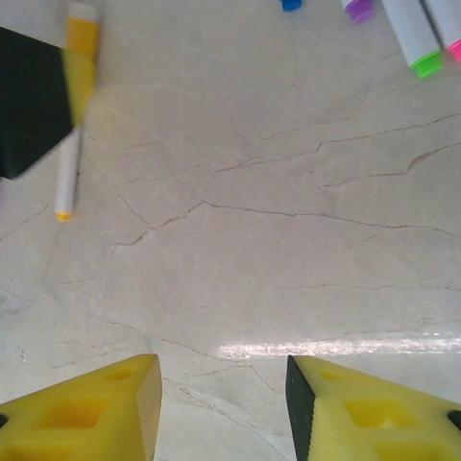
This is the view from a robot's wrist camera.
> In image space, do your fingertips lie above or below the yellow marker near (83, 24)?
Below.
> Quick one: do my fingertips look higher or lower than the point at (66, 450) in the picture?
Higher.
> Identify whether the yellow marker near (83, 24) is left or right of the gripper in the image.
Left.
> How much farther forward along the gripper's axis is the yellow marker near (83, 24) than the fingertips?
0.144 metres.
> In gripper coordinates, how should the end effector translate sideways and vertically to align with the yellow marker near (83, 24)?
Left 0.069 metres; up 0.083 metres.
